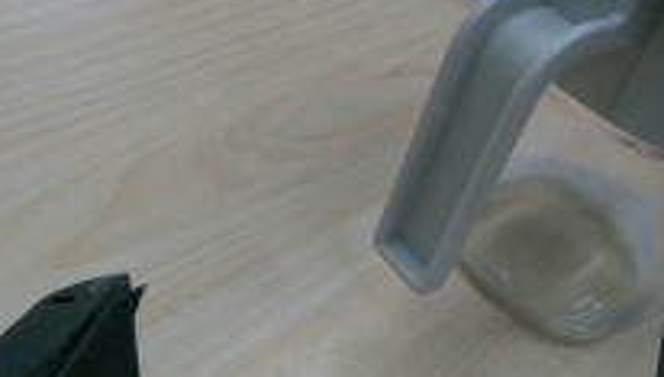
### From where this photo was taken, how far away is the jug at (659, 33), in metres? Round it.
The camera is 0.14m from the jug at (659, 33).

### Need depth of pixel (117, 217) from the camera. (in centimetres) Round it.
The camera is 20cm from pixel (117, 217).

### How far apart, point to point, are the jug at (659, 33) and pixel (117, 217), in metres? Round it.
Estimated: 0.15m.

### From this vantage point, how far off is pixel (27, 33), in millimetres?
It's about 268mm away.

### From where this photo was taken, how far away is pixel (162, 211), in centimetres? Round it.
21cm from the camera.

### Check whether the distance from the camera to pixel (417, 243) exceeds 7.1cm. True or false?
True

